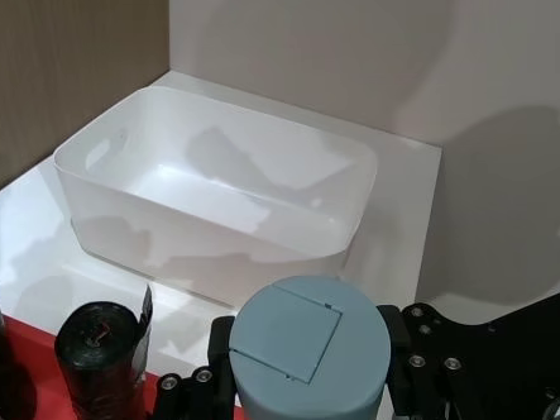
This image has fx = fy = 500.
### I want to know how far the white box is from the camera.
(1) 0.386m (2) 0.635m
(2) 0.635m

### Report the longest visible dimension of the white box.
(1) 0.333m (2) 0.177m
(1) 0.333m

